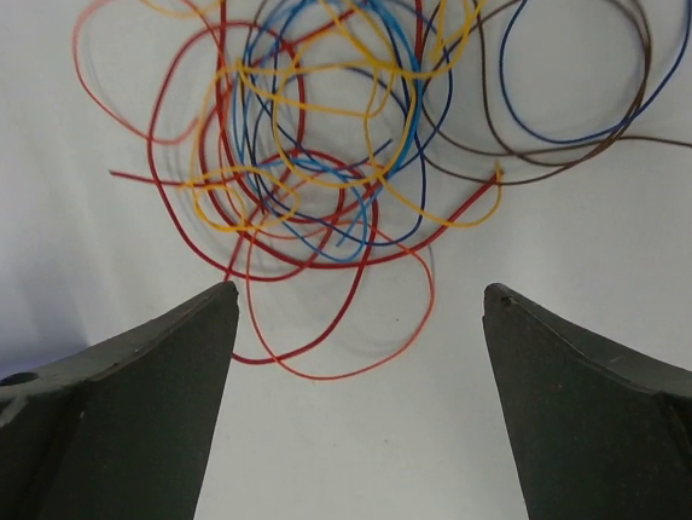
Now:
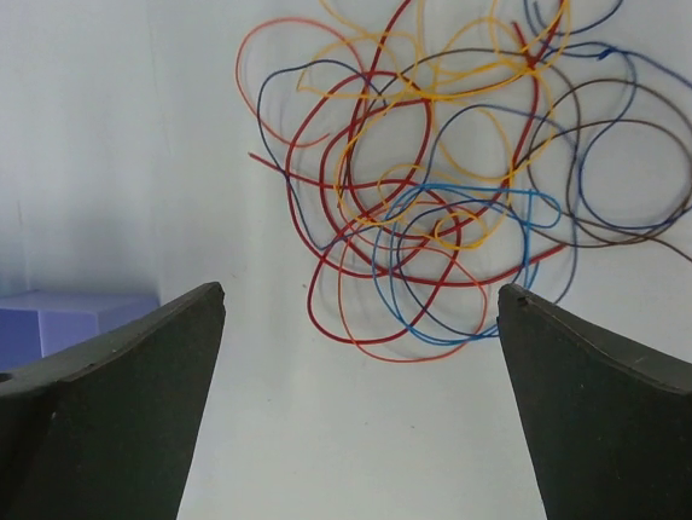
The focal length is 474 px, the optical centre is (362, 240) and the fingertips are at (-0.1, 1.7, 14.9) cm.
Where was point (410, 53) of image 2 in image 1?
out of view
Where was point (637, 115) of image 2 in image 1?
out of view
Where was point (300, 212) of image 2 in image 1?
[191, 222]
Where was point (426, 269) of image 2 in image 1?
[347, 249]
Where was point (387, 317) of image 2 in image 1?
[316, 319]
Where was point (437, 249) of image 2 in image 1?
[355, 221]
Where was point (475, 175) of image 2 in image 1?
[369, 119]
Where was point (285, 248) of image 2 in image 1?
[182, 271]
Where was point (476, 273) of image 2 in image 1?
[405, 239]
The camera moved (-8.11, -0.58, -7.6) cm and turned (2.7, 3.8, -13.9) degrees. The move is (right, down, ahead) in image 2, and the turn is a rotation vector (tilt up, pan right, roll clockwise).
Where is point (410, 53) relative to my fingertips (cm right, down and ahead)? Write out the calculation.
Match in image 1: out of view, so can't triangulate
Depth: about 35.7 cm
Right of the camera = (x - centre x) * depth / focal length = (410 - 362) * 35.7 / 474 = 3.6 cm
Down from the camera = (y - centre y) * depth / focal length = (53 - 240) * 35.7 / 474 = -14.1 cm
Offset = (right, down, depth) - fingertips = (3.6, -14.1, 35.7) - (-0.1, 1.7, 14.9) = (3.7, -15.8, 20.8) cm
Between the fingers? no
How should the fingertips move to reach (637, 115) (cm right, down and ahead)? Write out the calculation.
Match in image 1: out of view, so can't triangulate
Depth: about 31.4 cm
Right of the camera: about 18.4 cm
Down from the camera: about -8.4 cm
Offset = (right, down, depth) - fingertips = (18.4, -8.4, 31.4) - (-0.1, 1.7, 14.9) = (18.5, -10.1, 16.5) cm
Between the fingers? no
